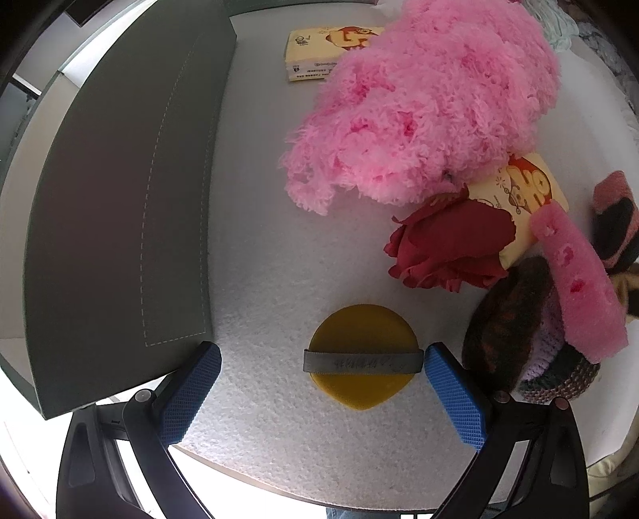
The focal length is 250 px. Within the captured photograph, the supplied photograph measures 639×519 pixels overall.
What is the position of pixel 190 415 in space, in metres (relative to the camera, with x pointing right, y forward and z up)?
(-0.050, 0.073, -0.055)

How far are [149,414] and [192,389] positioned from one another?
2.6cm

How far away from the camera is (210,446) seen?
0.390 feet

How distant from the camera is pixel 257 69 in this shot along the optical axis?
12.9 centimetres

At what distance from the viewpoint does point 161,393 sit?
67 millimetres

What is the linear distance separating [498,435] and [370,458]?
0.094 meters

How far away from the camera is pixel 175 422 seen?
62 millimetres

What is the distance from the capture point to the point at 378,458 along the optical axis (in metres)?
0.111

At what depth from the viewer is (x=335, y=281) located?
0.389 ft

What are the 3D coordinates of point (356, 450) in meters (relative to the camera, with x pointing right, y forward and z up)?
(0.020, 0.113, -0.101)

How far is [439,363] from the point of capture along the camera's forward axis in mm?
92

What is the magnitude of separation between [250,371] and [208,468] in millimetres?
92

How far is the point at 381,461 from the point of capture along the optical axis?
0.111 metres
